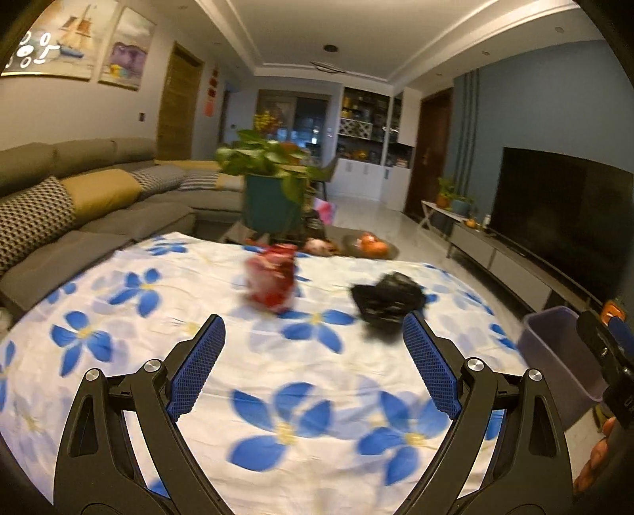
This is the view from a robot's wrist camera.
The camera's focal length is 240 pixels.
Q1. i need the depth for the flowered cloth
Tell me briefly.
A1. The depth is 0.18 m.

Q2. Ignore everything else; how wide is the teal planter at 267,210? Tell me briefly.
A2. 0.16 m, roughly.

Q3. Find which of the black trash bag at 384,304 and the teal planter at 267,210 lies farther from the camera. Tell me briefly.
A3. The teal planter, by depth.

